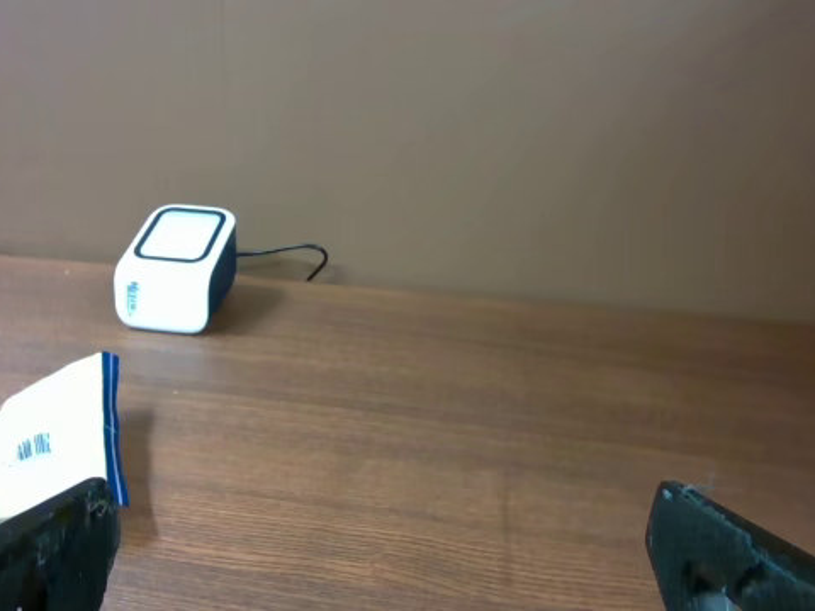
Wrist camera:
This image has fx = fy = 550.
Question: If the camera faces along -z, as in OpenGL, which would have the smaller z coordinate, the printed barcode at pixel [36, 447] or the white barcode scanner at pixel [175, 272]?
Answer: the white barcode scanner

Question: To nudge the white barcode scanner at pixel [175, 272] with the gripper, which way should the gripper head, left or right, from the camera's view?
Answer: left

